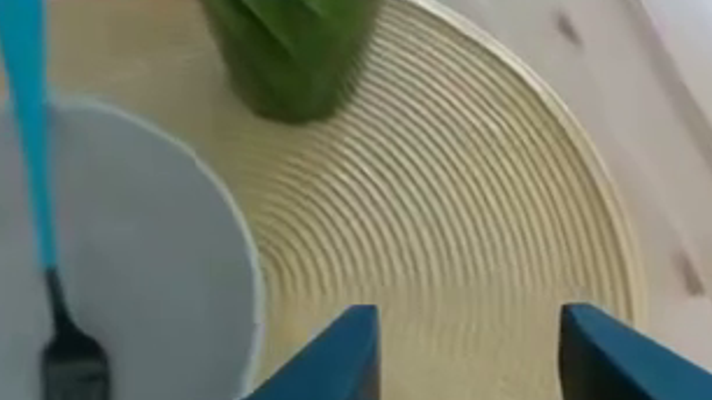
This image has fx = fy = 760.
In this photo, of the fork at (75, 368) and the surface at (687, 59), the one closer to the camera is the fork at (75, 368).
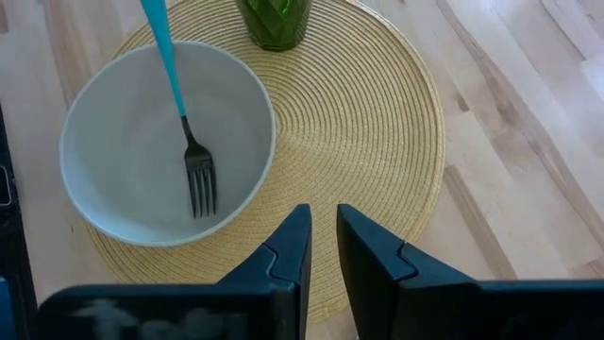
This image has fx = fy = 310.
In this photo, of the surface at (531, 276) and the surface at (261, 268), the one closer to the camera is the surface at (261, 268).
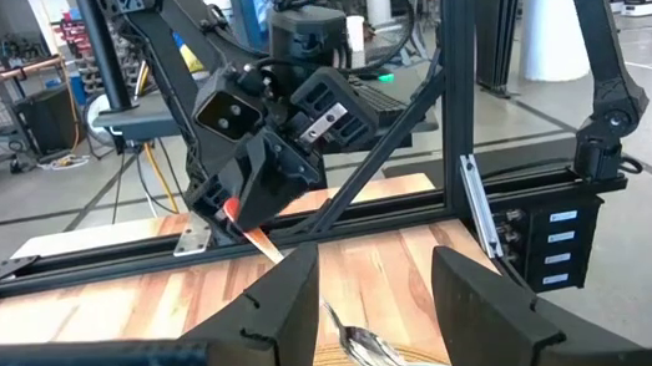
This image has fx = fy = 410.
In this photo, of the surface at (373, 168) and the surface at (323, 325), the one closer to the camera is the surface at (323, 325).
